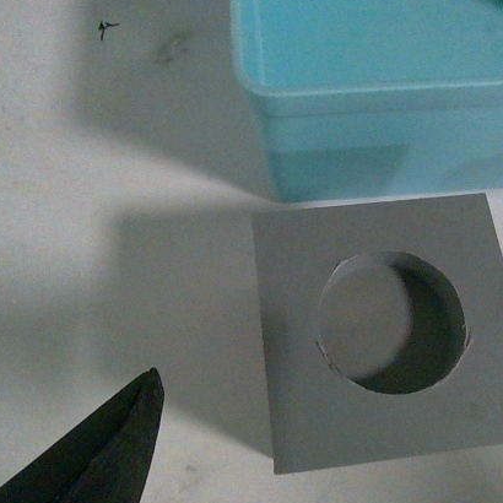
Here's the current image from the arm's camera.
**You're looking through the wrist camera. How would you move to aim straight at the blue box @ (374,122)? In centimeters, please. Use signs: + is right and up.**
(1.7, 2.5)

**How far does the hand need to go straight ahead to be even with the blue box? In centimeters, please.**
11.7

